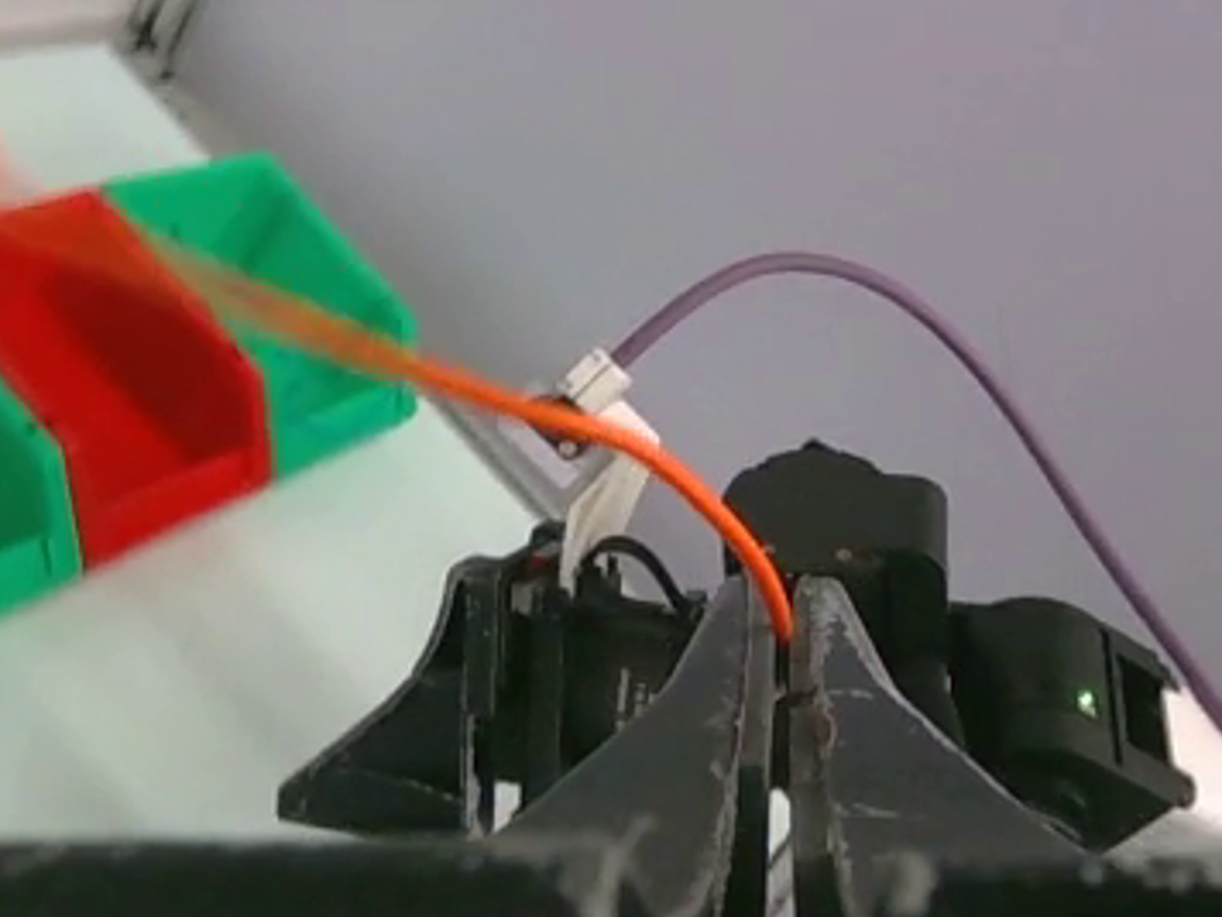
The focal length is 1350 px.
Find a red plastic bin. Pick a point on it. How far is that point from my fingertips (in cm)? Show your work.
Where the fingertips would meet: at (781, 599), depth ≈ 14.9 cm
Red plastic bin: at (149, 396), depth ≈ 74.2 cm
Forward = object depth - fingertip depth = 74.2 - 14.9 = 59.3 cm
Right of the fingertips ≈ -35.9 cm
Down from the fingertips ≈ -4.2 cm
Total distance = sqrt(forward^2 + right^2 + down^2) = sqrt(59.3^2 + (-35.9)^2 + (-4.2)^2) = 69.4 cm
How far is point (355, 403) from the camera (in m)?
0.794
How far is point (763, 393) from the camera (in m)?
0.878
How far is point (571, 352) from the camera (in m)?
0.930
